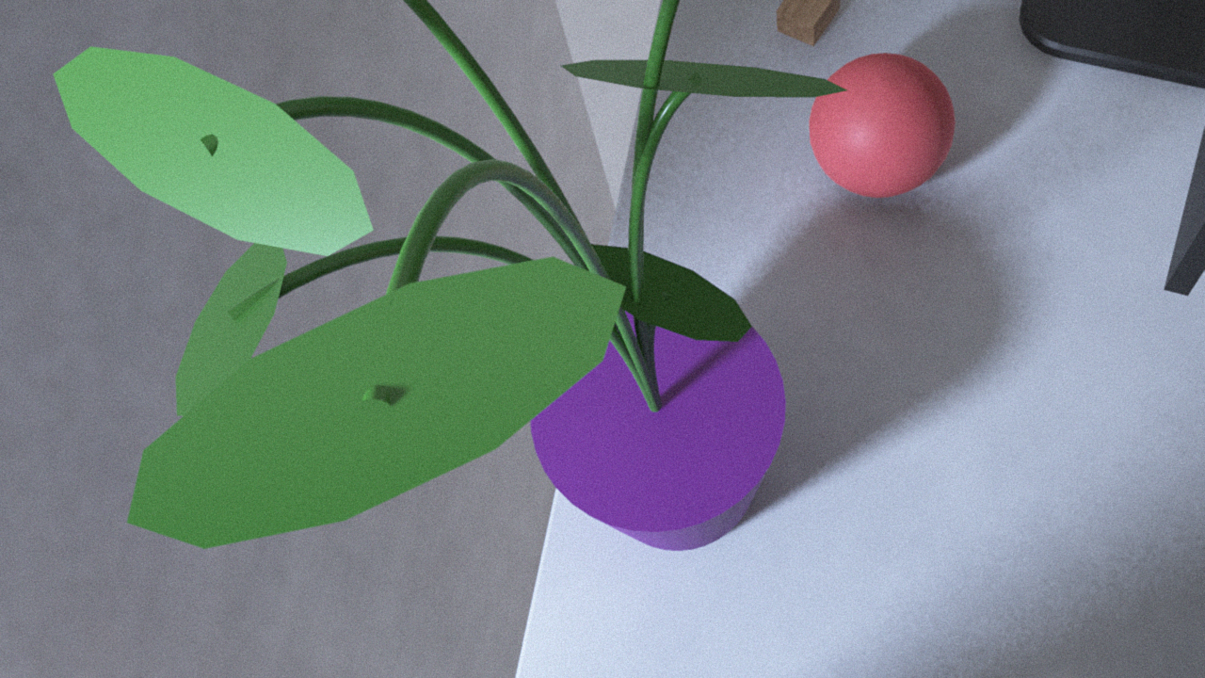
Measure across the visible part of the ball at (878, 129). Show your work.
Actual size ~ 6.4 cm
Endpoints: (843, 186), (921, 63)
Size in the image = sqrt((921 - 843)**2 + (186 - 63)**2) = 146 px
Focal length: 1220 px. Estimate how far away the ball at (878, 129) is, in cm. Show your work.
Distance from the camera = focal length * actual size / size in the image = 1220 * 6.4 / 146 = 53.5 cm
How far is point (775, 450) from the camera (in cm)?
45.8
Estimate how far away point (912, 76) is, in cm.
54.4
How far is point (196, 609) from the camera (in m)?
0.647
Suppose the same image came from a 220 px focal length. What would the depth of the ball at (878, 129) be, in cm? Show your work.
Distance from the camera = focal length * actual size / size in the image = 220 * 6.4 / 146 = 9.6 cm
